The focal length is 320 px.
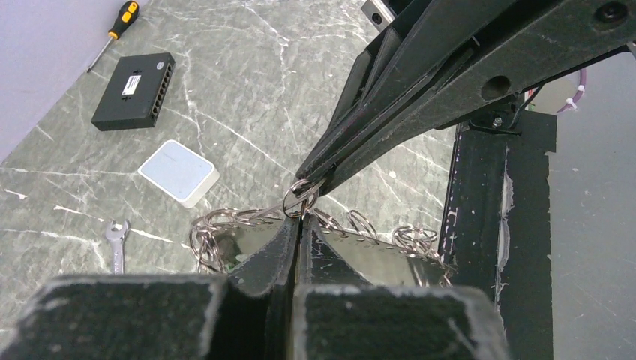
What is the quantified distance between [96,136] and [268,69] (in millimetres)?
316

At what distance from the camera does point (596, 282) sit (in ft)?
1.131

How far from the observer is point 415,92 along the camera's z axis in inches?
4.63

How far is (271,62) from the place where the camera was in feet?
1.918

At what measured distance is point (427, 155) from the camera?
0.451 metres

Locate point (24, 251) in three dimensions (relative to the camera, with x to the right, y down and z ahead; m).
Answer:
(-0.412, 0.098, 0.450)

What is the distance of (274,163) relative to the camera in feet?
1.554

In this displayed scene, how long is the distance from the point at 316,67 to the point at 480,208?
0.350 metres

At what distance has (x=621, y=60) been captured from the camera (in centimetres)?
48.8

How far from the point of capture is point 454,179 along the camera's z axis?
427mm

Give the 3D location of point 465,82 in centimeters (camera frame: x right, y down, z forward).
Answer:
(5.2, -3.5, 11.2)

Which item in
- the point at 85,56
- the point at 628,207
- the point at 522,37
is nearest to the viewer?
the point at 522,37

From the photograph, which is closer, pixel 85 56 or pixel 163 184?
pixel 163 184

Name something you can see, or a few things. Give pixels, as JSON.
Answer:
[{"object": "thin silvery wire keyring", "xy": [300, 201]}]

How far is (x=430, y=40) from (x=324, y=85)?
446 mm

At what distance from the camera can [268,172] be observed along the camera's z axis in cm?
46.8

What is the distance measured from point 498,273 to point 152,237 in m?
0.435
